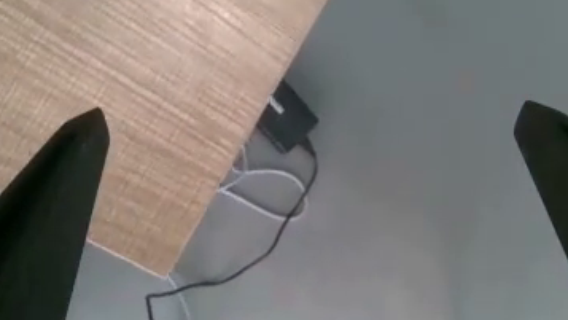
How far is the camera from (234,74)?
0.286 meters

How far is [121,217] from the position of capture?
0.268 metres

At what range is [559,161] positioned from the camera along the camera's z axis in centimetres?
11.0

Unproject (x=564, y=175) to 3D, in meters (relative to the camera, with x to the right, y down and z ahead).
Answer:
(0.058, 0.003, 0.109)

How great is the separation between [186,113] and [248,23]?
0.062m

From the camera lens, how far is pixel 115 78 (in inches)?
10.45

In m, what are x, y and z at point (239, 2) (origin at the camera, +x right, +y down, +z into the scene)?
(-0.025, -0.087, 0.285)

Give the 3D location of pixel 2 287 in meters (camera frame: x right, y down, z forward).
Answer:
(-0.042, 0.019, 0.075)

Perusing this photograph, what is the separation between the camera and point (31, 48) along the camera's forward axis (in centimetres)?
25.1

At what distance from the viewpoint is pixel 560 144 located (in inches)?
4.31

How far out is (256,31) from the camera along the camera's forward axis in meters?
0.289

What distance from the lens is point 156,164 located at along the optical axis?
0.901 ft

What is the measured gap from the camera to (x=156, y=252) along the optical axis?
0.904 feet
